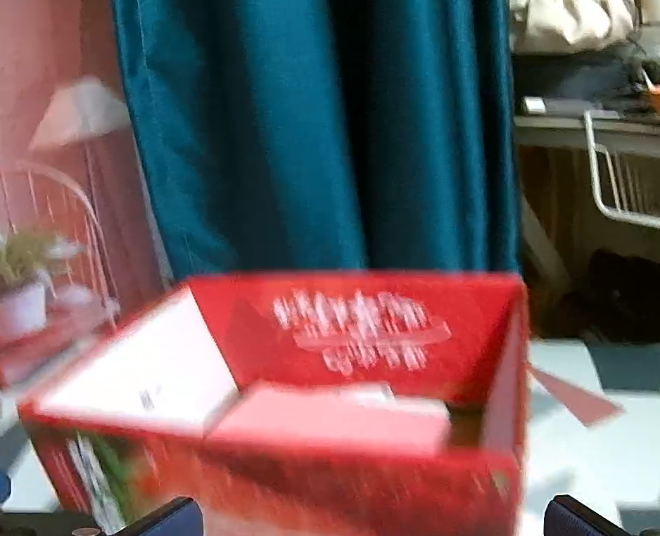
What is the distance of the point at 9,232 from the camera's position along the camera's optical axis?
900 millimetres

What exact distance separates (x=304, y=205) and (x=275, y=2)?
0.220m

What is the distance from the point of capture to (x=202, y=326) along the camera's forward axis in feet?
1.598

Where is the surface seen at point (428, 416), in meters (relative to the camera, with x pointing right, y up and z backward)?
(0.073, -0.110, -0.376)

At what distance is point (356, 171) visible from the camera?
0.576 m

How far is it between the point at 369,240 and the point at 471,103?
19.4 cm

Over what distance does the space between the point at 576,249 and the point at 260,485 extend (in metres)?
0.911

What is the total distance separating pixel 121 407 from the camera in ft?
1.202

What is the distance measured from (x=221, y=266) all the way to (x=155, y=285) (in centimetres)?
52.2

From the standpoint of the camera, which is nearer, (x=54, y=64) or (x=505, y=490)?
(x=505, y=490)

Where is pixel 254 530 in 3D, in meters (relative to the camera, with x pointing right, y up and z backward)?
(-0.041, -0.131, -0.242)

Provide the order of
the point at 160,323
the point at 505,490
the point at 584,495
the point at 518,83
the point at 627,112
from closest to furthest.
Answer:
the point at 505,490 → the point at 584,495 → the point at 160,323 → the point at 627,112 → the point at 518,83

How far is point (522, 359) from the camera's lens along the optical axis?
266 millimetres

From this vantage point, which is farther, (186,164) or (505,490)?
(186,164)

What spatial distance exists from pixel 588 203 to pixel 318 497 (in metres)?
0.959

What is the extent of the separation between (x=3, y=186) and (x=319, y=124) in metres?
0.715

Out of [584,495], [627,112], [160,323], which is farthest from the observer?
[627,112]

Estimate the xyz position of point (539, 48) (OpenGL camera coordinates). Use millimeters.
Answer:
(249, 286, -583)

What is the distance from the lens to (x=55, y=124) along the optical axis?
3.044 ft

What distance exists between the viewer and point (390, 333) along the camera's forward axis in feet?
1.402

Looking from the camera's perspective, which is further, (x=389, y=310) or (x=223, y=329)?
(x=223, y=329)

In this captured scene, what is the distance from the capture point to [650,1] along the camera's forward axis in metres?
0.684

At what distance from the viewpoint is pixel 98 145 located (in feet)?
3.252
